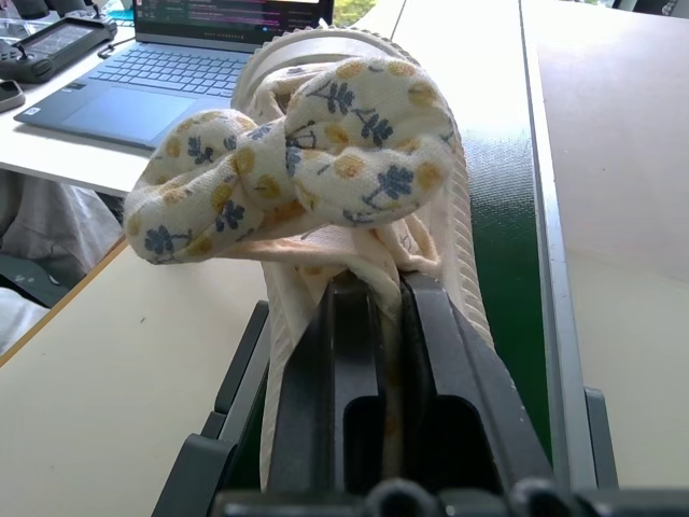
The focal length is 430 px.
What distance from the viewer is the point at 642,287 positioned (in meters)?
0.200

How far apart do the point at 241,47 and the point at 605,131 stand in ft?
1.392

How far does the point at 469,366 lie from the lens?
65 mm

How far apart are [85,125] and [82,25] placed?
270 mm

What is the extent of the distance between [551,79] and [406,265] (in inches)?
12.55

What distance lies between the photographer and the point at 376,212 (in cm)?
6.5

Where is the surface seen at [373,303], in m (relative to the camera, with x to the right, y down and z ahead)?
(0.005, 0.008, 0.080)

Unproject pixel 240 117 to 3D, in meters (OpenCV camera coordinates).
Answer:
(-0.019, -0.026, 0.078)

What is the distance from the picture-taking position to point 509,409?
2.39 inches

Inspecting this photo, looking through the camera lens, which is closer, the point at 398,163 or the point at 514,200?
the point at 398,163

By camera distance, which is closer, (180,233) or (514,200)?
(180,233)

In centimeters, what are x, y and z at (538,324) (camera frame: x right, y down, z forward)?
(5.6, 1.9, 12.2)

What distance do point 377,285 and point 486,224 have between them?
7.8 centimetres

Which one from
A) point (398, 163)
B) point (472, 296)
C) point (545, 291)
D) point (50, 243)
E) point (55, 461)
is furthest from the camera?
point (50, 243)

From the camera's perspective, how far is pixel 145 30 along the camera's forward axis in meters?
0.562

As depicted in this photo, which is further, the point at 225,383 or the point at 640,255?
the point at 640,255

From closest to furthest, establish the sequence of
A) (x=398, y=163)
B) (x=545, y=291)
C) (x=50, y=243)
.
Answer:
(x=398, y=163)
(x=545, y=291)
(x=50, y=243)

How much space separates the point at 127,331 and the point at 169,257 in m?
0.152

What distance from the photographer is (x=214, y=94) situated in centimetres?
46.5

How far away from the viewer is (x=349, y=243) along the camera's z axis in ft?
0.284

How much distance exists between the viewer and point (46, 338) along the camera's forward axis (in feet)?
0.655

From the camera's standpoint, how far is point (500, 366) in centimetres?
6.6

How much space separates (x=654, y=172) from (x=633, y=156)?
17 millimetres
